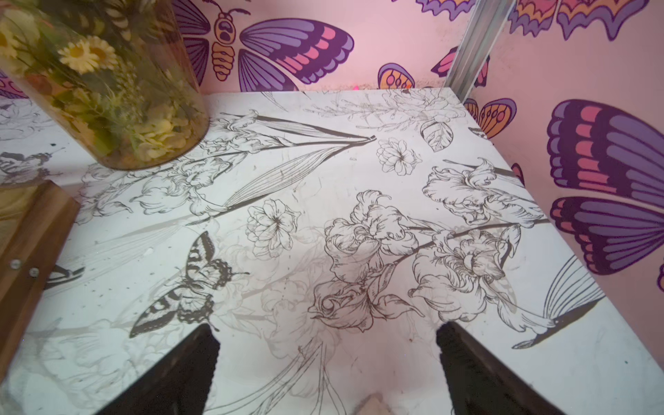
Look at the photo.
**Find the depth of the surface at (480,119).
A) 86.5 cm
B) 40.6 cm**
B

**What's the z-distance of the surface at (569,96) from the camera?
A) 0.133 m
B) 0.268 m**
B

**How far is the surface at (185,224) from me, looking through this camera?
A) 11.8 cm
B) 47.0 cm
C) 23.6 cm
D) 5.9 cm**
C

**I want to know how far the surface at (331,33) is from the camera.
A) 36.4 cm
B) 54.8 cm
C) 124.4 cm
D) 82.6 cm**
A

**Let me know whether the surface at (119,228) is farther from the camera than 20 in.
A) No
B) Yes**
A

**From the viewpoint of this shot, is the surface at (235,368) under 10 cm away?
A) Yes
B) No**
B

